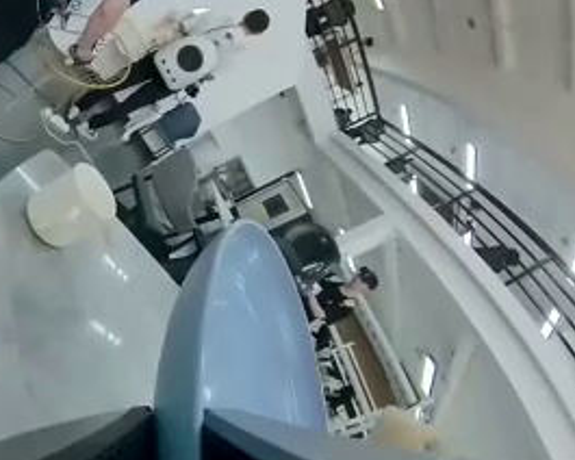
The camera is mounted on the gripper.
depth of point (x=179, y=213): 5.2 feet
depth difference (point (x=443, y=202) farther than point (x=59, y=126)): 8.9 feet
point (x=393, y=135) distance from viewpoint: 20.0 feet
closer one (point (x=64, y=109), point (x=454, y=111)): Point (x=64, y=109)
